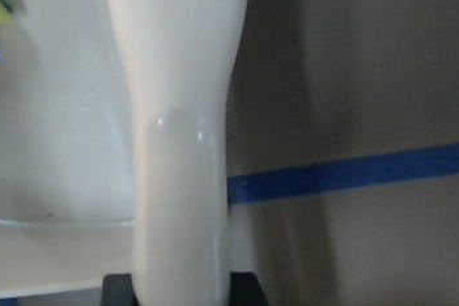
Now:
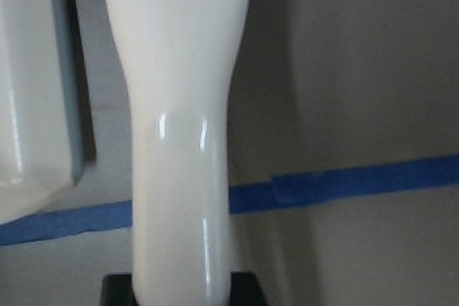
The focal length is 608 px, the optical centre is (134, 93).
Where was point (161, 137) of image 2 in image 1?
moved
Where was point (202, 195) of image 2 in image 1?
moved
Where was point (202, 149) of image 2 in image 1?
moved
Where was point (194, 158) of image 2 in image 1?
moved
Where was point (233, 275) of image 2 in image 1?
on the gripper
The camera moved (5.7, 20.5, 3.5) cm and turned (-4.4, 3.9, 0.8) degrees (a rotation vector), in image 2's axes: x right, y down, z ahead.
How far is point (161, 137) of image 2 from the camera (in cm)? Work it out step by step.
Same point in image 1: it moved, so can't triangulate
Estimated depth ≈ 15.3 cm
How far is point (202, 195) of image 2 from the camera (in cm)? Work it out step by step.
Same point in image 1: it moved, so can't triangulate
Estimated depth ≈ 15.0 cm
